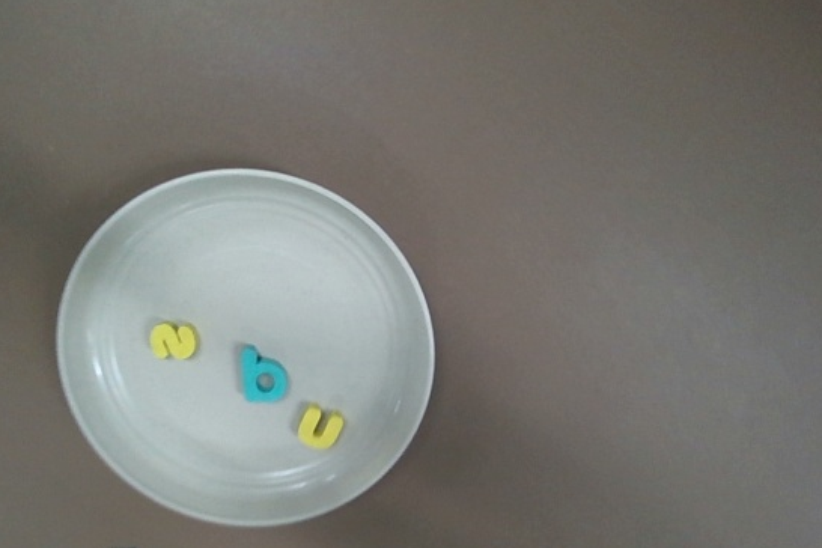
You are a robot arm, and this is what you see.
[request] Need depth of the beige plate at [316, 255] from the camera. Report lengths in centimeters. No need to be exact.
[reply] 31 centimeters
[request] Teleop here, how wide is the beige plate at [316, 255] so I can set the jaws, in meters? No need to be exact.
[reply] 0.20 meters
